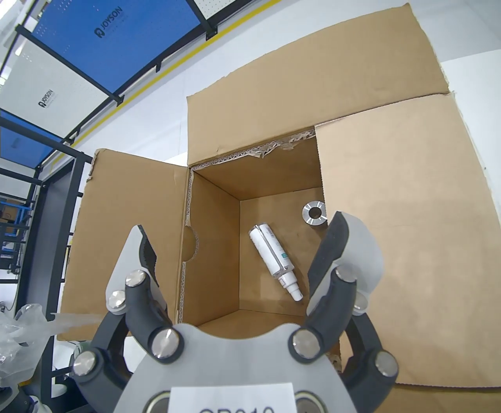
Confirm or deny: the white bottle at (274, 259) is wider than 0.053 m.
Nope.
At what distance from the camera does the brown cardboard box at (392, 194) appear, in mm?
Around 162 mm.
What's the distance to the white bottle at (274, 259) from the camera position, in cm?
Around 31.3 cm.
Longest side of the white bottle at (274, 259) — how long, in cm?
Around 13.7 cm.
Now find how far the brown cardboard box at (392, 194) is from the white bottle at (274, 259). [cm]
Around 19.5 cm.
